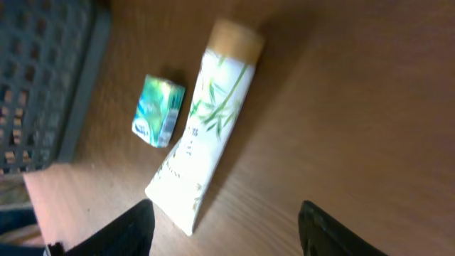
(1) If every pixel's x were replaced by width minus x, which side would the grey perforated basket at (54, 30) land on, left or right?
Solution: right
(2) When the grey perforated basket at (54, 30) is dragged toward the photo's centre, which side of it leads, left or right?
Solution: right
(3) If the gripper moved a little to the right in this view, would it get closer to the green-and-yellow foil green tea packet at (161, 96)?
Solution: no
